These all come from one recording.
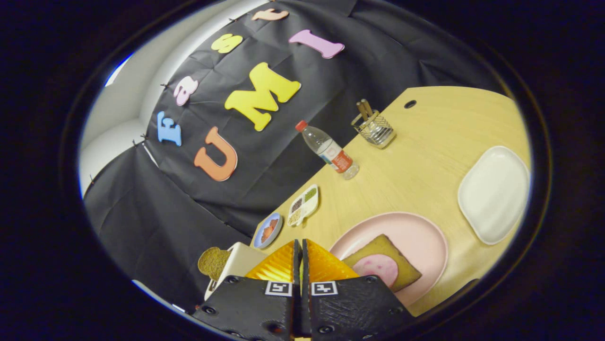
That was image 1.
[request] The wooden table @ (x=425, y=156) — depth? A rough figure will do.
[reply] Around 26 cm.
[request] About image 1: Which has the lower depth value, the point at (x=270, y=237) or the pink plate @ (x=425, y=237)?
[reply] The pink plate @ (x=425, y=237) is nearer.
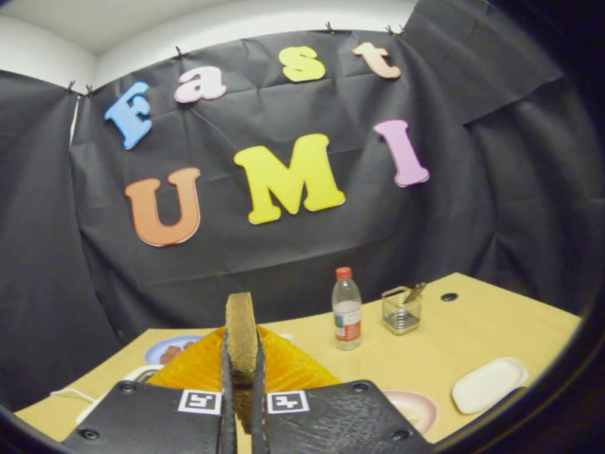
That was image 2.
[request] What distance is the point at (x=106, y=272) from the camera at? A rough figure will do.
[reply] Estimated at 70 cm.
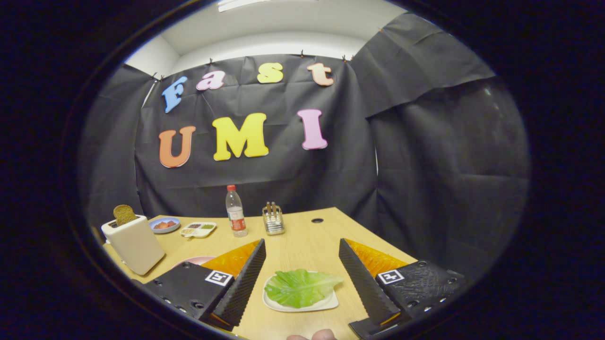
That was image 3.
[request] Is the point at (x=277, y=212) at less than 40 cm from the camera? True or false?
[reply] false
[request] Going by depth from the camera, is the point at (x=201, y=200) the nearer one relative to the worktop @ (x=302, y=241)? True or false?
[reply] false
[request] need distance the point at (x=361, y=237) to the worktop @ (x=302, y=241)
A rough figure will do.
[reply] About 20 cm, straight-line.
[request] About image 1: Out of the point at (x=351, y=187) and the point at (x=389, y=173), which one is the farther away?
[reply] The point at (x=351, y=187) sits farther back.
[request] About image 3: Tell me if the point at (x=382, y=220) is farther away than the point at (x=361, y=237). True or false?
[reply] true
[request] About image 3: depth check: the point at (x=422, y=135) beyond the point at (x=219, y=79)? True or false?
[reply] false
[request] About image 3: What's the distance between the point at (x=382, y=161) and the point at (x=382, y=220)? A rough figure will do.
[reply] Close to 47 cm.
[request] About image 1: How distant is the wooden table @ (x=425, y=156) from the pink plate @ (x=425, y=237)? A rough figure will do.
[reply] About 21 cm.
